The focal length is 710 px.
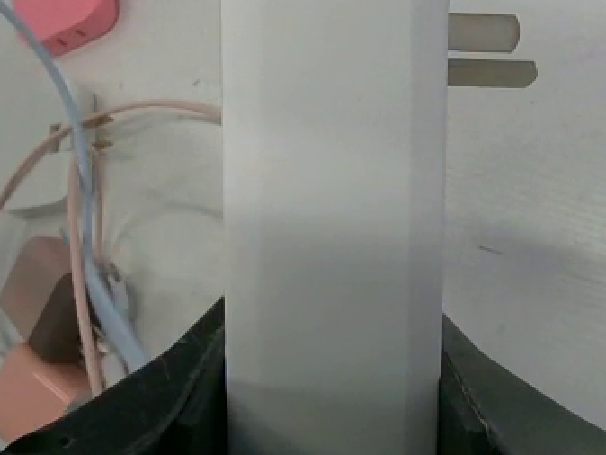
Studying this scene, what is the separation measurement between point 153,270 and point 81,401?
64 mm

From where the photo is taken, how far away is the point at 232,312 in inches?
3.80

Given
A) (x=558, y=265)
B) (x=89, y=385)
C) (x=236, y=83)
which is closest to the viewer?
(x=236, y=83)

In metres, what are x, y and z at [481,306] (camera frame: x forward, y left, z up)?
(0.263, -0.067, -0.030)

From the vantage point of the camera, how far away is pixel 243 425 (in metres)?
0.10

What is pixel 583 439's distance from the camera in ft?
0.24

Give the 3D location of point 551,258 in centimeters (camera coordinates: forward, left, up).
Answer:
(25.6, -9.1, -1.1)

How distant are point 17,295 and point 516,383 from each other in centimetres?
27.5

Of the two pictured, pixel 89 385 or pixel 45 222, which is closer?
pixel 89 385

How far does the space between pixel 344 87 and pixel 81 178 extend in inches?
10.72

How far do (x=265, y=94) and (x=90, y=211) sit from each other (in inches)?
10.59

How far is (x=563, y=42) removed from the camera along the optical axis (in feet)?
0.87

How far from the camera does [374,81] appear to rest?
0.09m

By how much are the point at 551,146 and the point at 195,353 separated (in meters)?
0.20

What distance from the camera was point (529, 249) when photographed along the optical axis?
0.26m

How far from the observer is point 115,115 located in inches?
13.86

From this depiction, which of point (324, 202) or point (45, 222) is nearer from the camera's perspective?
point (324, 202)

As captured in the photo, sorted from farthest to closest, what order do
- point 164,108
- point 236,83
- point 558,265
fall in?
point 164,108 → point 558,265 → point 236,83

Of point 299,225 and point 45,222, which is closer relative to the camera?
point 299,225

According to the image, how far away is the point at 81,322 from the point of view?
304 millimetres

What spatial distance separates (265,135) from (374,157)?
0.048 ft

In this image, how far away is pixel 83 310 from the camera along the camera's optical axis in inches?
11.94

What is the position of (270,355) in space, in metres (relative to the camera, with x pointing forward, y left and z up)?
(0.097, 0.004, -0.017)
